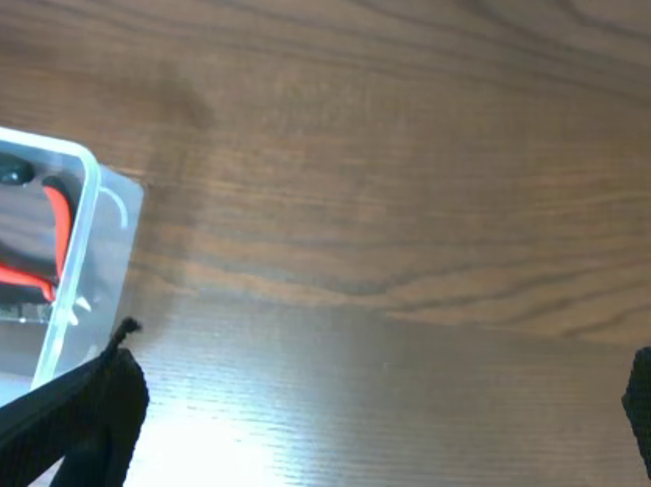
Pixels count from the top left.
Please say whether the screwdriver near (3, 168) lies to the right of the robot's hand. -> No
Ignoring left-right and up-down, how far ahead of the fingers along the gripper's axis is the screwdriver near (3, 168)? -> 10.6 in ahead.
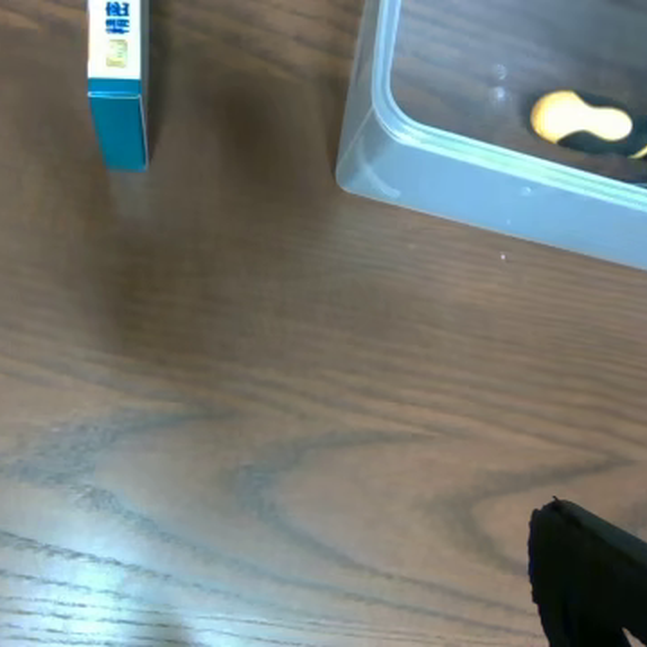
Please say whether the screwdriver lies to the right of the robot's hand. -> Yes
Ignoring left-right and up-down, how far ahead of the fingers along the gripper's axis is the screwdriver? -> 9.5 in ahead.
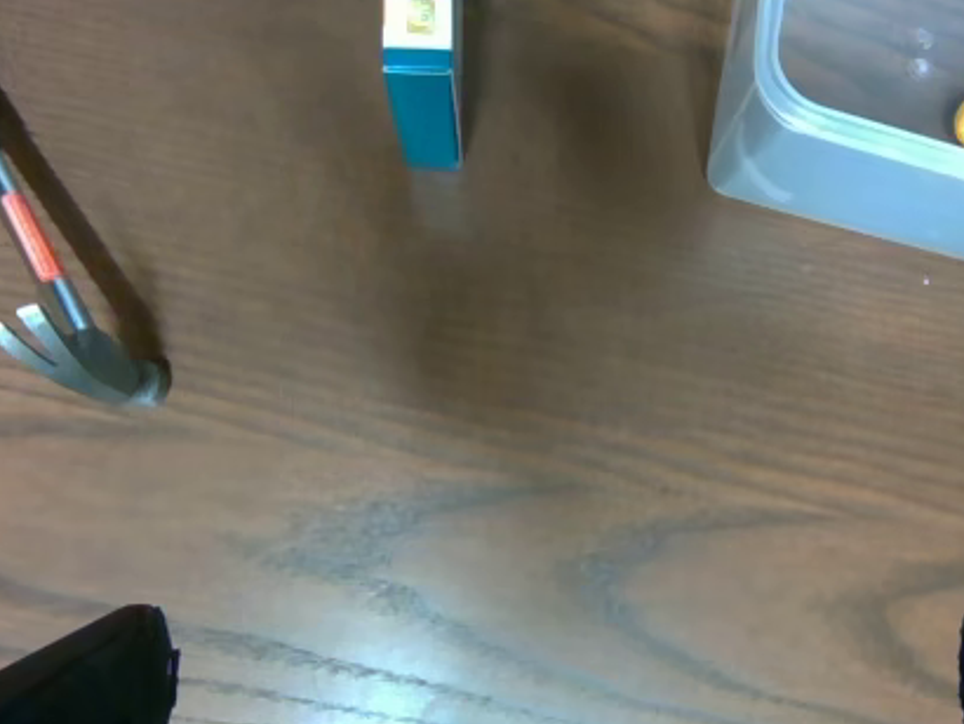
Please say whether the hammer lies to the right of the robot's hand. -> No
Ignoring left-right and up-down, how far ahead of the fingers along the gripper's axis is the hammer? -> 5.7 in ahead.
